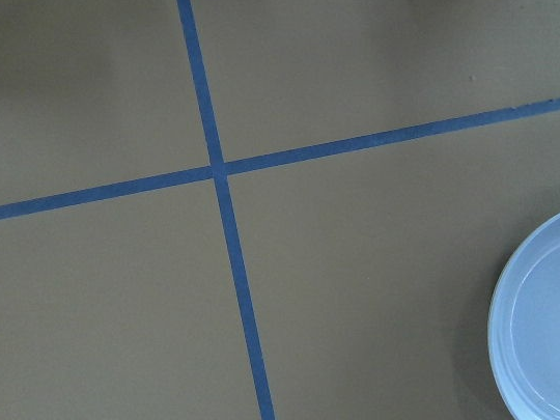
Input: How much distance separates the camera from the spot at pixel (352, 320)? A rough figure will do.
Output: 14 inches
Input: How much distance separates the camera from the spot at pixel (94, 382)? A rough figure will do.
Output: 14 inches
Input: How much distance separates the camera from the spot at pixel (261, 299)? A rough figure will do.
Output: 14 inches
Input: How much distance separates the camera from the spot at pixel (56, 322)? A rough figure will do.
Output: 14 inches
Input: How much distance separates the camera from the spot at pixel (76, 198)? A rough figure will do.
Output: 14 inches
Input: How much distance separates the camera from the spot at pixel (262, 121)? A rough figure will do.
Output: 14 inches
